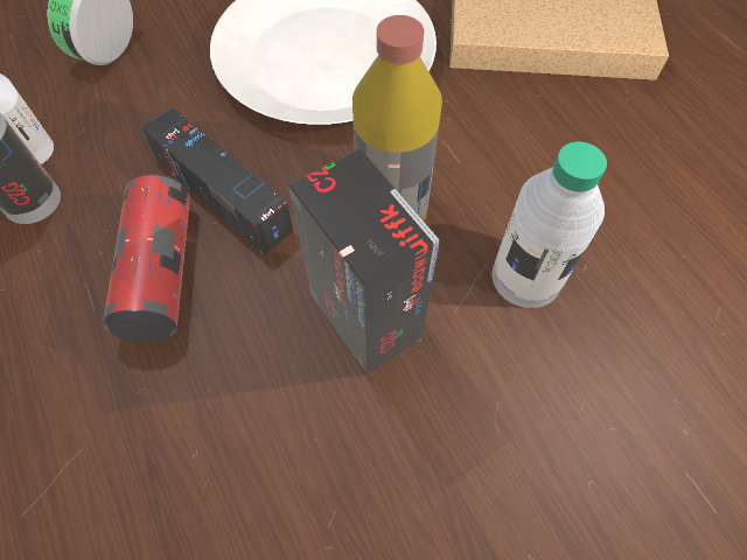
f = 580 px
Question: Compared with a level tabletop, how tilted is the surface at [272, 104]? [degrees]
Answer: 28°

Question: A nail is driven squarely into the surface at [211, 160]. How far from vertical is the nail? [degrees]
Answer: 0°

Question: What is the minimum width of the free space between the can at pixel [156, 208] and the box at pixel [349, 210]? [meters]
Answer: 0.102m

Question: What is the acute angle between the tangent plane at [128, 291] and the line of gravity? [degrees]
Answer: 86°

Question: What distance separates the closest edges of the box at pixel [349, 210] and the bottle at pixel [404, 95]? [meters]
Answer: 0.032m

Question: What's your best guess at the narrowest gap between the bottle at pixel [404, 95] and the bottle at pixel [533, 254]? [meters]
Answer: 0.073m

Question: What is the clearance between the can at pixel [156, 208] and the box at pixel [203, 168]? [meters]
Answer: 0.010m

